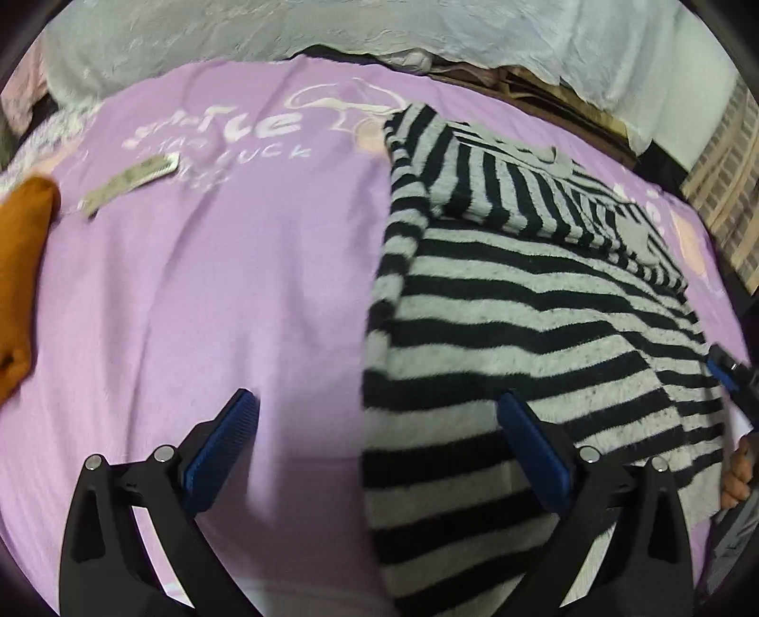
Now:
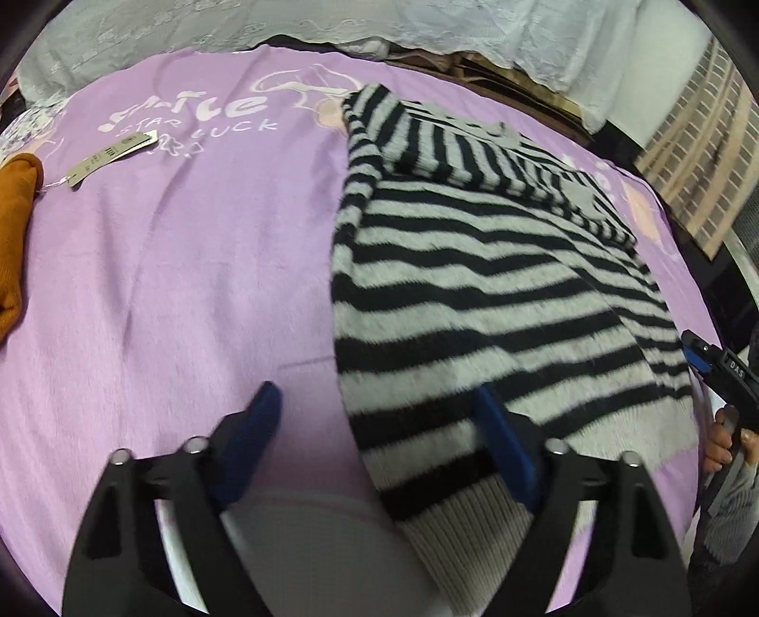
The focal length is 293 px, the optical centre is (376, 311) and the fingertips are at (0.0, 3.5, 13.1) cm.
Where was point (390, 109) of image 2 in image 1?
[437, 134]
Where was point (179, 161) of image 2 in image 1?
[200, 193]
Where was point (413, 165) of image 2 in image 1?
[464, 209]
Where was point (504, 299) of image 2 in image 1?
[554, 385]
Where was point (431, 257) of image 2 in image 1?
[479, 332]
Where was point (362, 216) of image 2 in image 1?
[403, 283]
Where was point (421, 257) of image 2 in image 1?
[467, 333]
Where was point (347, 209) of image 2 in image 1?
[386, 277]
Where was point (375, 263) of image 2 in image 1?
[416, 345]
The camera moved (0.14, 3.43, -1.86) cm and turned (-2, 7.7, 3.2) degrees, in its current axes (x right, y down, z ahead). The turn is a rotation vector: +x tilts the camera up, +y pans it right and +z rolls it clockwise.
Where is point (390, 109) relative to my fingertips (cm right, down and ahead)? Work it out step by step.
In image 1: (437, 134)
Lens distortion: too large to triangulate
Depth: about 24.6 cm
Right of the camera: about 1.4 cm
Down from the camera: about -20.6 cm
Offset = (right, down, depth) - fingertips = (1.4, -20.6, 24.6) - (0.0, 3.5, 13.1) = (1.4, -24.1, 11.5) cm
Is that point where the fingertips would close? no
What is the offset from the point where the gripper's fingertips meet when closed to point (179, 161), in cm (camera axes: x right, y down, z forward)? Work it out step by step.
In image 1: (200, 193)
Lens distortion: too large to triangulate
Depth: about 16.4 cm
Right of the camera: about -15.1 cm
Down from the camera: about -11.5 cm
Offset = (right, down, depth) - fingertips = (-15.1, -11.5, 16.4) - (0.0, 3.5, 13.1) = (-15.1, -15.0, 3.3) cm
Is that point where the fingertips would close? no
